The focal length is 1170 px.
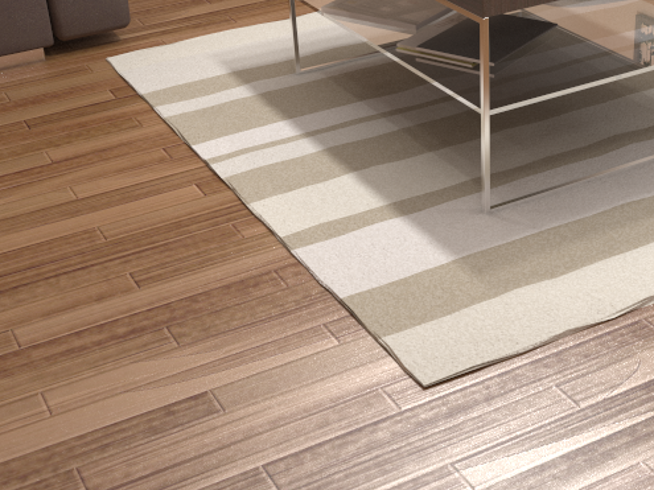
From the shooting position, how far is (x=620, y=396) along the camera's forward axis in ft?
7.17

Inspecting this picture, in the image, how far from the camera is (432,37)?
10.1 ft

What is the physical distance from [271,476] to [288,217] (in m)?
0.93

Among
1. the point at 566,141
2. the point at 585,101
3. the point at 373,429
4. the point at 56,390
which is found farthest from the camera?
the point at 585,101

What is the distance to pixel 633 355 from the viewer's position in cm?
229

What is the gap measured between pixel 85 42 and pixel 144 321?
1.84 metres

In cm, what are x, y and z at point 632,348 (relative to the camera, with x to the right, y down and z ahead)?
(61, 21, 232)

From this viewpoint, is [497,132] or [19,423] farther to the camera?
[497,132]

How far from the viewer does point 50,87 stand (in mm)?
3749

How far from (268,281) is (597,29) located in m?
1.19

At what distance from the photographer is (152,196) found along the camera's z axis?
3045 mm

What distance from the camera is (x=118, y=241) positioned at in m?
2.85

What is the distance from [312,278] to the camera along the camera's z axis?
8.66 feet

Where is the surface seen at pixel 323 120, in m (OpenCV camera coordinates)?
(-0.01, -0.36, 3.36)

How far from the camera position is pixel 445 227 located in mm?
2774

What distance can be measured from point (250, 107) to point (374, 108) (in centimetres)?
37

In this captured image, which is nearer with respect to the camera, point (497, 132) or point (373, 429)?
point (373, 429)

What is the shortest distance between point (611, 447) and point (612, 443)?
11 millimetres

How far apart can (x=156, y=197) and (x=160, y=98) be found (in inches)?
25.6

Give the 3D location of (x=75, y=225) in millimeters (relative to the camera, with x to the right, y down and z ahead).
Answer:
(-619, -50, 2939)

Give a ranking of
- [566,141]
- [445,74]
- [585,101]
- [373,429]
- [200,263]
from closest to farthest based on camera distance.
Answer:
[373,429]
[200,263]
[445,74]
[566,141]
[585,101]

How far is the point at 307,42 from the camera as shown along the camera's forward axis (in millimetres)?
3925
